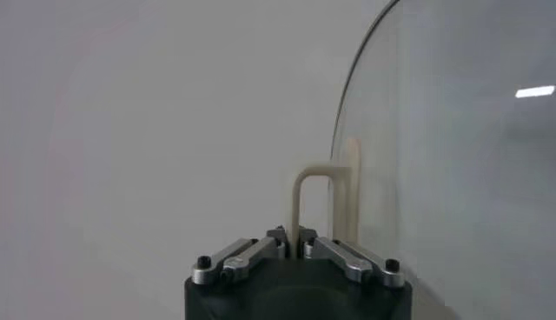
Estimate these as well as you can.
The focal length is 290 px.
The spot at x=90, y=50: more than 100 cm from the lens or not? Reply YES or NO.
NO
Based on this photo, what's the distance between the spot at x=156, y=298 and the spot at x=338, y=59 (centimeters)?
About 60.7 cm
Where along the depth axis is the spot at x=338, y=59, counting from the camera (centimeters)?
About 54.3 cm
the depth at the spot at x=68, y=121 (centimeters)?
About 55.5 cm
